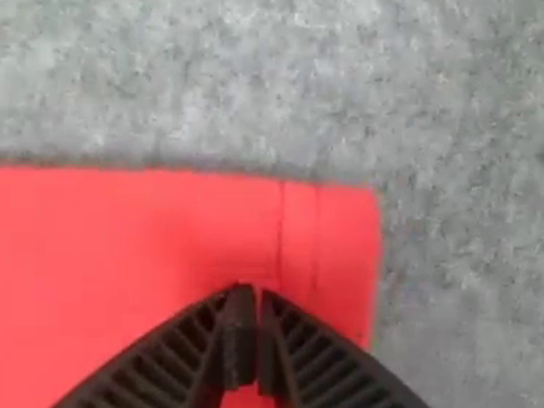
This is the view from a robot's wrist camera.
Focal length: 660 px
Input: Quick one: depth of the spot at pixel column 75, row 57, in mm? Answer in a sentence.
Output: From the viewpoint of this photo, the spot at pixel column 75, row 57 is 130 mm away.
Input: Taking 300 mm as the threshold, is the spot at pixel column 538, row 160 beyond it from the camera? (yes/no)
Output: No
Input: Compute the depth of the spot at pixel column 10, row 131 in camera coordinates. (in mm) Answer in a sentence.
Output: The z-distance from the camera to the spot at pixel column 10, row 131 is 128 mm.
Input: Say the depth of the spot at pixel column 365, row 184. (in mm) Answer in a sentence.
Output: The distance from the camera to the spot at pixel column 365, row 184 is 140 mm.
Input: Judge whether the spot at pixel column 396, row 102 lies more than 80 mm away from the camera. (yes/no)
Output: Yes
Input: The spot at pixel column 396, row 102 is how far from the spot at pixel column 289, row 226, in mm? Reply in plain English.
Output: Straight-line distance, the spot at pixel column 289, row 226 to the spot at pixel column 396, row 102: 37 mm.
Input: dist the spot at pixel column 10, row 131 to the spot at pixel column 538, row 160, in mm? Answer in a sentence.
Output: The distance from the spot at pixel column 10, row 131 to the spot at pixel column 538, row 160 is 111 mm.
